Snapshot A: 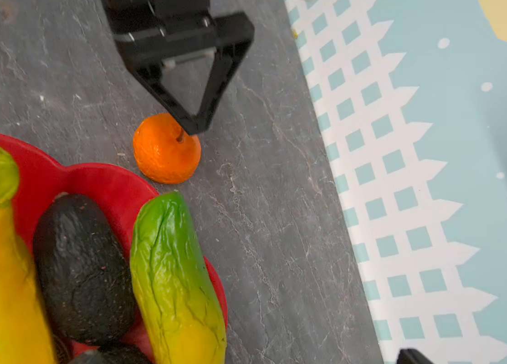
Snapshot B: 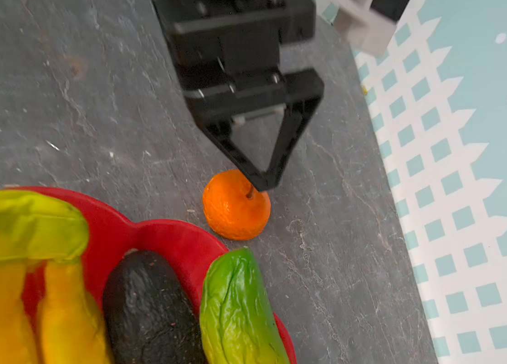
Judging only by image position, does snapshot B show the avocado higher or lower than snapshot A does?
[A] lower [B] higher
[A]
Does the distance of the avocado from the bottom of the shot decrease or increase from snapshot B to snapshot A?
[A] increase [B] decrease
[A]
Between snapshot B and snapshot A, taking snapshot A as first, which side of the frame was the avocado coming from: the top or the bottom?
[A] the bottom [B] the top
[B]
